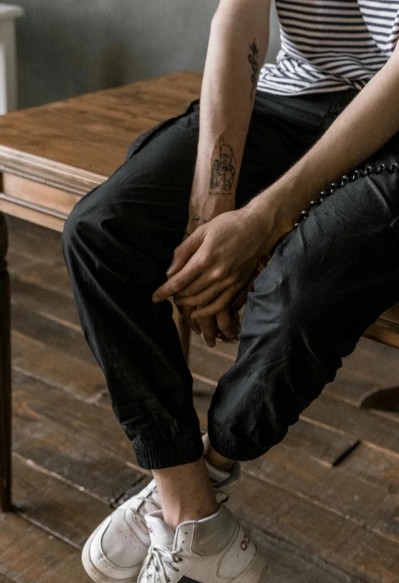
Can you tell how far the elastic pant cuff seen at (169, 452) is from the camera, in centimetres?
153.6 cm.
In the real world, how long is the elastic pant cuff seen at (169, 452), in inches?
3.7 in.
